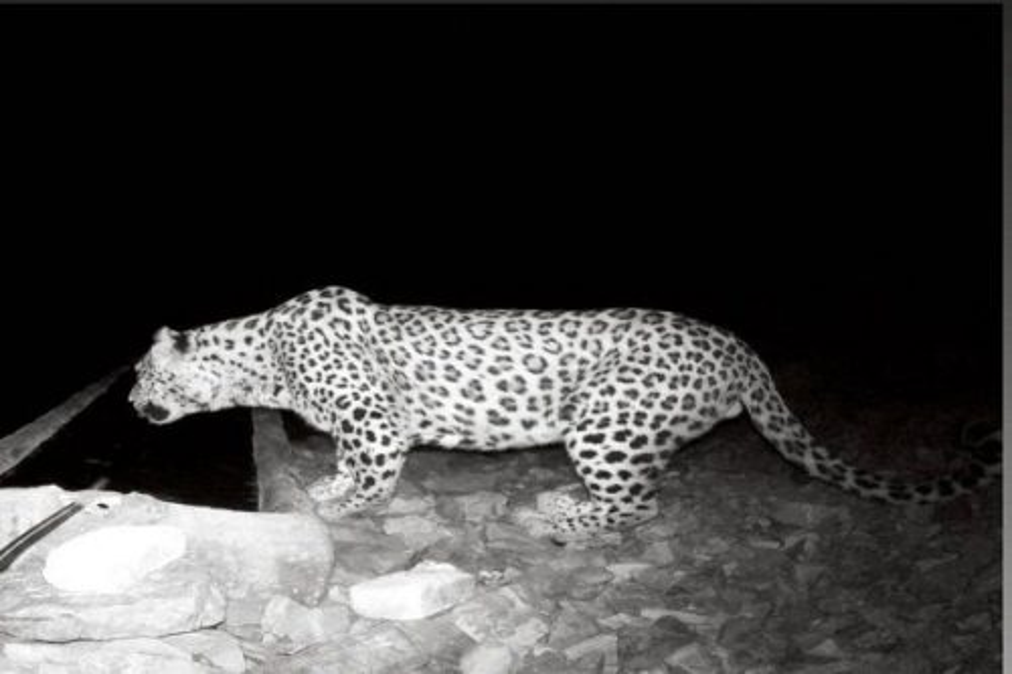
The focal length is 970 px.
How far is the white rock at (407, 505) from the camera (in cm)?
598.8
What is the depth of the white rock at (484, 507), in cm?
604.1
